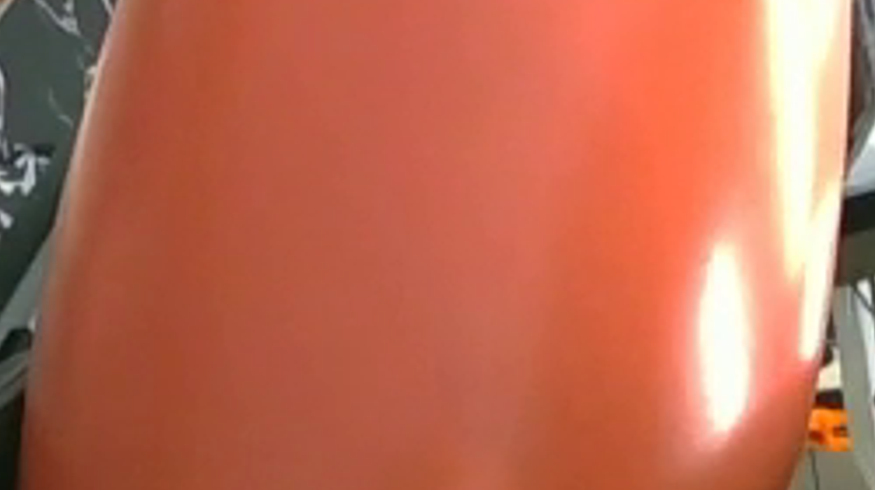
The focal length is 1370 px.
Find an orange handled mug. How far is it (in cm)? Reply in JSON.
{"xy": [425, 372], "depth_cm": 10.0}
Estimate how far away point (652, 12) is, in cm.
11.5
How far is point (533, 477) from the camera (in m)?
0.100
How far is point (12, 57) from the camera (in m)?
0.685
